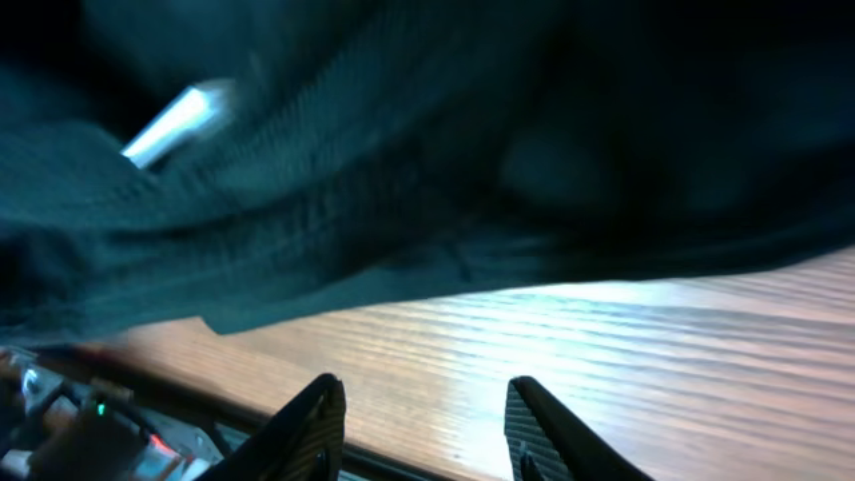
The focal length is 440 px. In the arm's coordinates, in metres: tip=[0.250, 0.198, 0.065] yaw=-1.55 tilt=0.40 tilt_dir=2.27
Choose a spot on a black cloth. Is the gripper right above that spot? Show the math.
Black cloth: pixel (473, 146)
Where the gripper would land: (492, 213)
Offset right in the picture: about -0.009 m
Offset up in the picture: about 0.023 m
Picture right, in the arm's axes = (cos(yaw), sin(yaw)) = (cos(-1.55), sin(-1.55)) = (0.021, -1.000)
Picture up, in the arm's axes = (-sin(yaw), cos(yaw)) = (1.000, 0.021)
Move = offset right * picture right + offset up * picture up = -0.009 * (0.021, -1.000) + 0.023 * (1.000, 0.021) = (0.023, 0.009) m
New position = tip + move = (0.250, 0.198) + (0.023, 0.009) = (0.273, 0.207) m
Distance to move = sqrt(0.023^2 + 0.009^2) = 0.025 m
Lined up (within 0.02 m)? 0.025 >= 0.02, so no
